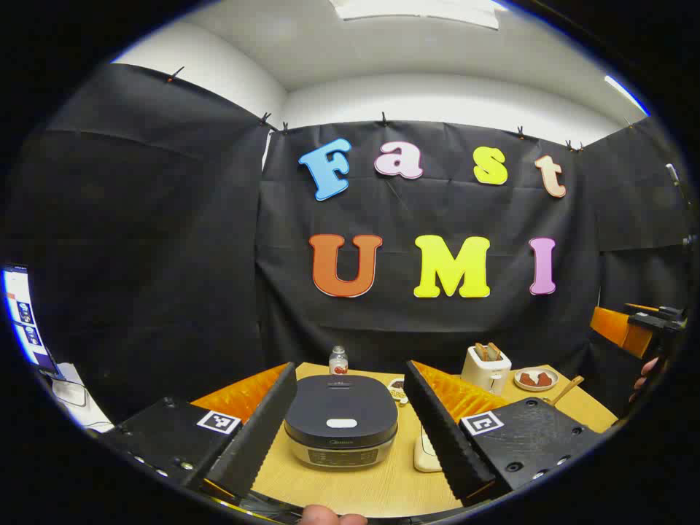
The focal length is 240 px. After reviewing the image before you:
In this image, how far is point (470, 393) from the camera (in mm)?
92

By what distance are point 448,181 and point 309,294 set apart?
0.83m

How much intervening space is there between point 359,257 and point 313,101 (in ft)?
4.13

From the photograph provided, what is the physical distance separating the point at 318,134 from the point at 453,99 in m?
0.92

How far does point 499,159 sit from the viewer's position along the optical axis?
873mm

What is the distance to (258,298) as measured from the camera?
97.7 cm

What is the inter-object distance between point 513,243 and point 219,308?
4.143 feet

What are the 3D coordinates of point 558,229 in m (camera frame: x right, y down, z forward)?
(0.959, -0.179, 0.746)

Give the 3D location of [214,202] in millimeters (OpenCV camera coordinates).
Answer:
(-526, -264, 769)

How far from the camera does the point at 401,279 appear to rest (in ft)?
3.05

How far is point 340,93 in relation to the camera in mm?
1173

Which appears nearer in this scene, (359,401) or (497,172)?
(359,401)

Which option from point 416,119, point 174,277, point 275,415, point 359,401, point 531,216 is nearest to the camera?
point 275,415

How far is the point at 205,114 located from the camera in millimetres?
618

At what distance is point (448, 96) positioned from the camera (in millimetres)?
1033

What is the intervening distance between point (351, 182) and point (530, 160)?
96.0 centimetres

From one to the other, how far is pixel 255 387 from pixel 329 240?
895 millimetres

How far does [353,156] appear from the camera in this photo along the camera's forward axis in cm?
99.4

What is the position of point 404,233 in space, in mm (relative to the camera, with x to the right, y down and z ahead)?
(225, -136, 943)

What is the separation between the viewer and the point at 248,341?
891 millimetres

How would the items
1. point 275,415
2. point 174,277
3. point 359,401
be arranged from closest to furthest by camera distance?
point 275,415 → point 359,401 → point 174,277

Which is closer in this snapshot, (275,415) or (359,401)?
(275,415)
